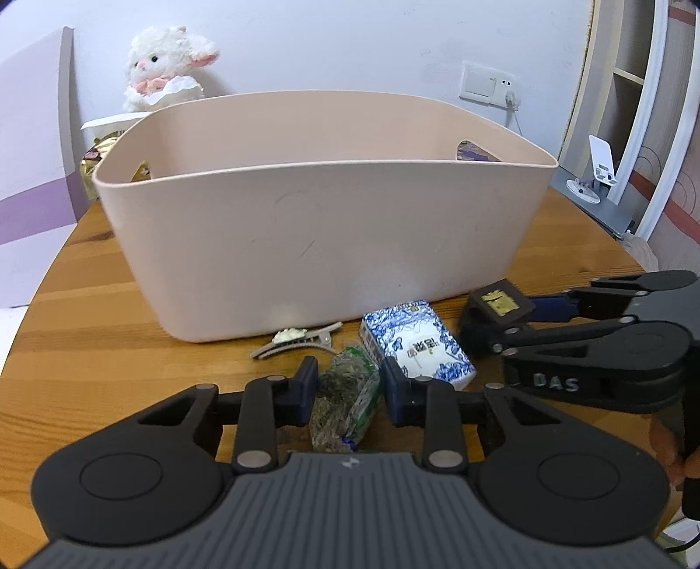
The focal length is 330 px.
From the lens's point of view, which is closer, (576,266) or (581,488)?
(581,488)

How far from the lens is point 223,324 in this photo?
0.581 feet

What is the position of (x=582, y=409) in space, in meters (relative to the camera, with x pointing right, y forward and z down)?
(0.162, 0.175, 0.087)

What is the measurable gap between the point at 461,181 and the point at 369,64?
0.521m

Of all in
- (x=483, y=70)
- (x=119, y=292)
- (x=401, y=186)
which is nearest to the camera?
(x=401, y=186)

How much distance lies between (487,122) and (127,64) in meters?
0.511

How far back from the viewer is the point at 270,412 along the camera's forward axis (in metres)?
0.079

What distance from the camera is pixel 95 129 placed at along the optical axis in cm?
29.0

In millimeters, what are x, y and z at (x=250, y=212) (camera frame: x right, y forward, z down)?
(-42, 129, -30)

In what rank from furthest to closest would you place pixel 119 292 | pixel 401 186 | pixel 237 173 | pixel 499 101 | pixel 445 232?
pixel 499 101 > pixel 119 292 > pixel 445 232 > pixel 401 186 > pixel 237 173

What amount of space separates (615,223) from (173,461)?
2.598 feet

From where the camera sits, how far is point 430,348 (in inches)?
7.14

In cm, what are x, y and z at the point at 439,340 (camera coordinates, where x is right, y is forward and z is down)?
(5.2, 18.7, 3.3)

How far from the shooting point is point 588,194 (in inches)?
23.48

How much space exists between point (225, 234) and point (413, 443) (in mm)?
141

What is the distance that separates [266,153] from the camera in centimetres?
29.9

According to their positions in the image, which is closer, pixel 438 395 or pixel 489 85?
pixel 438 395

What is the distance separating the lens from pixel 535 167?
16.4 centimetres

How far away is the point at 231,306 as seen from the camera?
16.7cm

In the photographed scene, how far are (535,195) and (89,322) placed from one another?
1.107 feet

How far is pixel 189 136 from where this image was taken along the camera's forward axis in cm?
25.5

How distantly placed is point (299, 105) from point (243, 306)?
216mm

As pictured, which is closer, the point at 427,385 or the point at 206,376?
the point at 427,385
